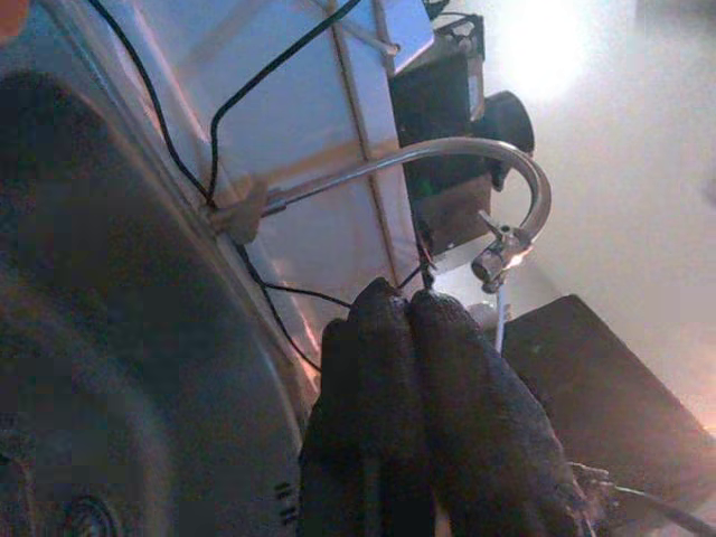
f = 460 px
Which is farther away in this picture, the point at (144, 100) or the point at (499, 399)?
the point at (144, 100)

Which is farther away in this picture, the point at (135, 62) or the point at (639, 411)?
the point at (639, 411)

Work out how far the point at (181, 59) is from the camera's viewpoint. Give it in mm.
423 millimetres

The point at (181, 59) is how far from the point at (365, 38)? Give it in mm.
174 millimetres

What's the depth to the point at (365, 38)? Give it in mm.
423 millimetres

